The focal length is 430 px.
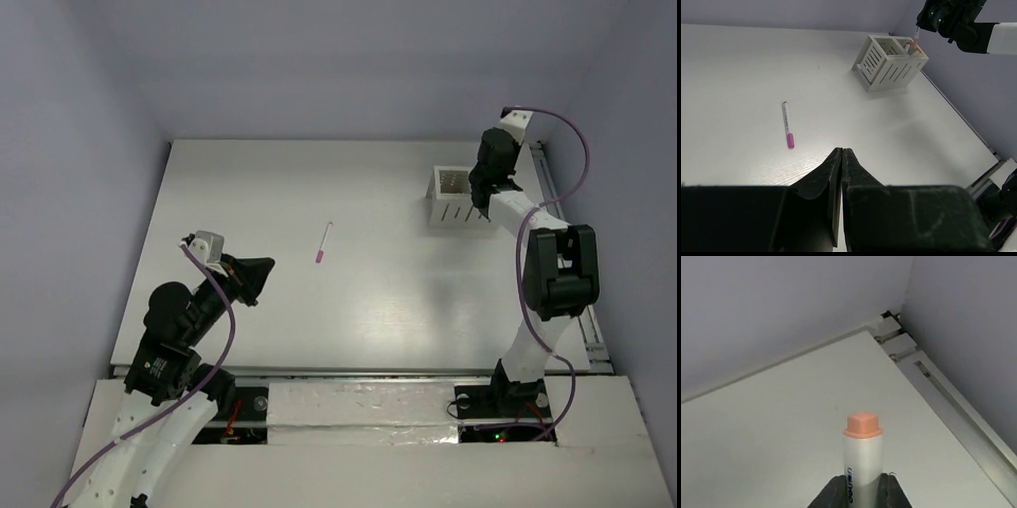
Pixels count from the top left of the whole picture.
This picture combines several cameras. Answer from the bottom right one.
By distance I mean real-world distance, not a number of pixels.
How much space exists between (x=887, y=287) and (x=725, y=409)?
0.669ft

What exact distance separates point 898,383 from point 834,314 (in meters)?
0.096

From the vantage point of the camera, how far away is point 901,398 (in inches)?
16.18

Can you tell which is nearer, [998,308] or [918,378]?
[998,308]

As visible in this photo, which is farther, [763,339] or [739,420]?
[763,339]

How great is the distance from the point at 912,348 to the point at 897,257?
0.096 m

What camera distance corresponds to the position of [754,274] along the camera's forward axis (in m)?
0.358

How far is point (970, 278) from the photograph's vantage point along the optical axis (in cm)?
38.7

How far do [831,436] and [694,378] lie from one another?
13.6cm

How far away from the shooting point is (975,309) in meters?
0.395

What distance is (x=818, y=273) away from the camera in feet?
1.293

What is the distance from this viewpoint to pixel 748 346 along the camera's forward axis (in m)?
0.412

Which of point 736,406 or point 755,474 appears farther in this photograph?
point 736,406

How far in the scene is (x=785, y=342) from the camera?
435 mm

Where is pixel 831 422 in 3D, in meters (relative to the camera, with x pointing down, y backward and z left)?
(0.037, -0.389, 0.015)

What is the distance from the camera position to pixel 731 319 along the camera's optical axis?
14.88 inches

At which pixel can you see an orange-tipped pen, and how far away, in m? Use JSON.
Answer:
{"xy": [861, 452], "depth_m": 0.135}

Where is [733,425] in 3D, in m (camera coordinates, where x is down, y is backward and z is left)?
(0.038, -0.381, 0.100)
